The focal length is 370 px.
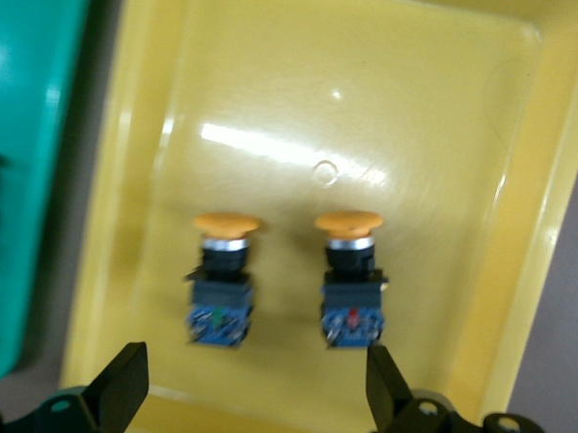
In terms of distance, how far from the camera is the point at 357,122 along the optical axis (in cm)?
23.1

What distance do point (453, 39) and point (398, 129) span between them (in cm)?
6.2

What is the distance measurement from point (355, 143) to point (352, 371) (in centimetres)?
14.8

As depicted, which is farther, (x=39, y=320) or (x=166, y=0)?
(x=39, y=320)

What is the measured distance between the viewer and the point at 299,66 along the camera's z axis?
23.0 centimetres

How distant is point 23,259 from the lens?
0.229 m

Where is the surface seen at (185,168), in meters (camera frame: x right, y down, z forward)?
(-0.066, -0.031, 0.238)

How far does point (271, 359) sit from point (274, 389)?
21mm

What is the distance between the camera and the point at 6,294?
253 mm

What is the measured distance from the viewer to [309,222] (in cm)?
23.8

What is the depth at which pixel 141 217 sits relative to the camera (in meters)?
0.240

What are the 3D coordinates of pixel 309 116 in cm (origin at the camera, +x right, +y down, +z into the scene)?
(1.2, -6.2, 23.2)

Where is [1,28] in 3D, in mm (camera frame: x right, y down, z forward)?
(-185, -121, 238)

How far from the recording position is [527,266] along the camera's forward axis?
212 millimetres

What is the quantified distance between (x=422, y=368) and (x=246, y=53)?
0.230 m

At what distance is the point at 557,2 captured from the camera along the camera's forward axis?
20.5 centimetres

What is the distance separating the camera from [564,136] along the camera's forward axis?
203 mm

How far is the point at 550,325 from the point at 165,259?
250 mm

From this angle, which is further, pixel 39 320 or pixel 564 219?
pixel 39 320

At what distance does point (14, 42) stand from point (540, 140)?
329 millimetres

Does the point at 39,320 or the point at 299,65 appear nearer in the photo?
the point at 299,65
